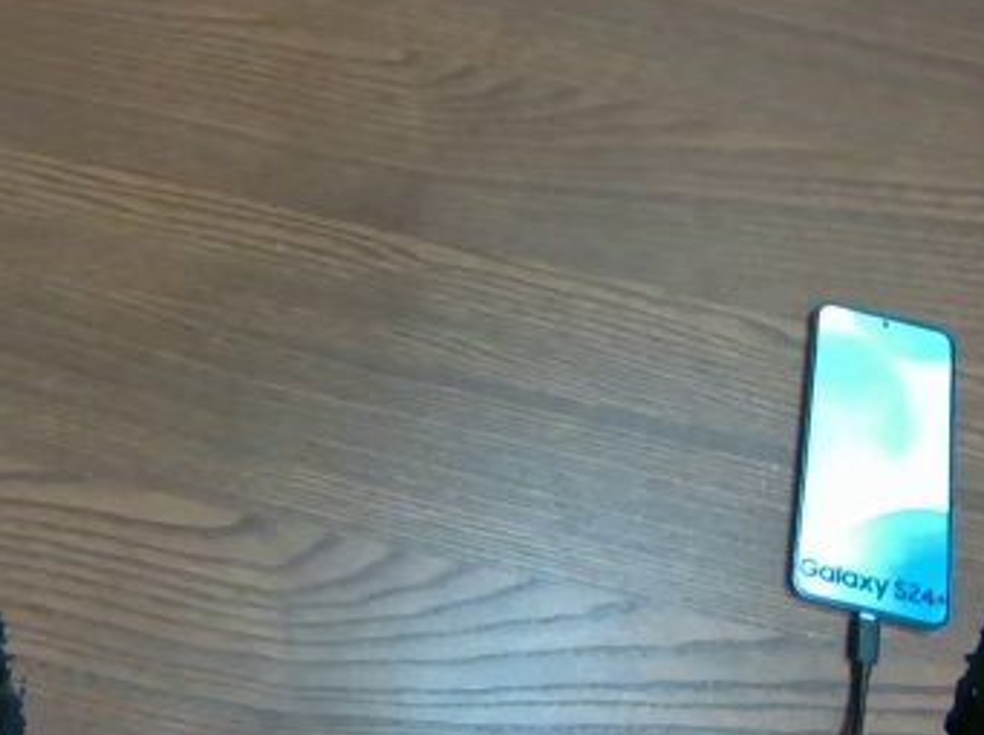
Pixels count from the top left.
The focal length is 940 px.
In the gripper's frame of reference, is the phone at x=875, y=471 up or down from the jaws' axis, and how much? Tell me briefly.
Move 0.185 meters down.
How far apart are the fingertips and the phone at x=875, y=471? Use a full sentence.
From the end effector fingertips to the phone at x=875, y=471 it is 0.419 meters.
